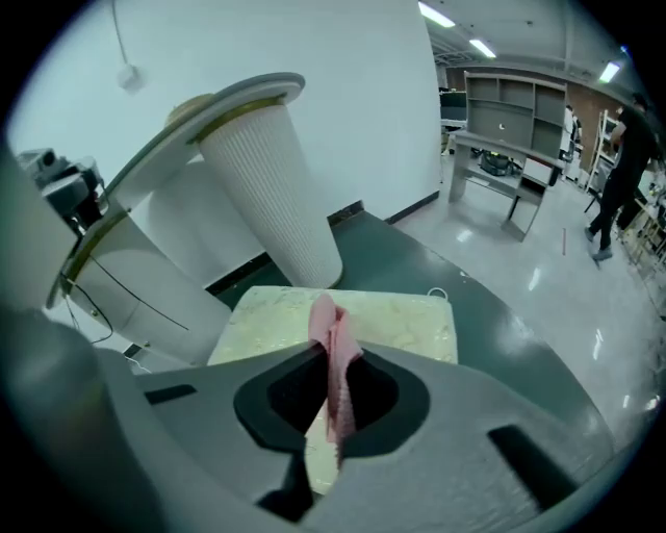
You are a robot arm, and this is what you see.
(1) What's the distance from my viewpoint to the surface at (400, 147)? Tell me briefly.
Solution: 97.3 cm or so.
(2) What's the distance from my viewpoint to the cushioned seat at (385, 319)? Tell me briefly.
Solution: 17.3 cm or so.
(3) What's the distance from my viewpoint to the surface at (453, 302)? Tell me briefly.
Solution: 53.3 cm or so.
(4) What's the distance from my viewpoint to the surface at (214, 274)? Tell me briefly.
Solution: 87.1 cm or so.
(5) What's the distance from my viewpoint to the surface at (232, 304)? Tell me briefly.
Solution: 86.0 cm or so.
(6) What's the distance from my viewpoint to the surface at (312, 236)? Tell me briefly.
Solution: 54.1 cm or so.
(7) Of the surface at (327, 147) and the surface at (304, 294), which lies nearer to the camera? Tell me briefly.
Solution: Should be the surface at (304, 294).
